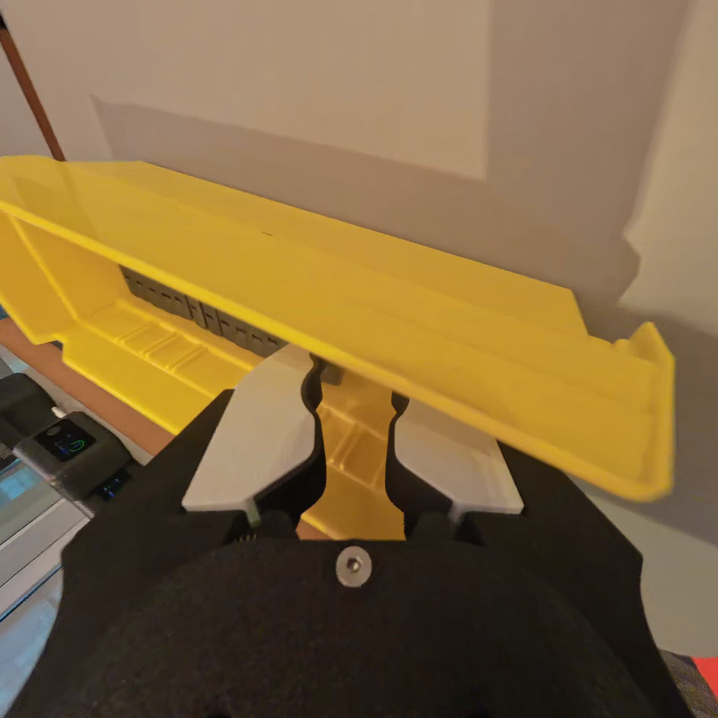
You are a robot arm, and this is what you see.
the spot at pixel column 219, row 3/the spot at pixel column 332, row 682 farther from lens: The spot at pixel column 219, row 3
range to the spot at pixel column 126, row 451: 325 mm
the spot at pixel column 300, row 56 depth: 125 mm
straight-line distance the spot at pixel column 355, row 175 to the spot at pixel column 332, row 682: 164 mm
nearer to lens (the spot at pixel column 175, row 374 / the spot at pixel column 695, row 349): The spot at pixel column 695, row 349
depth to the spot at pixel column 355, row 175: 141 mm
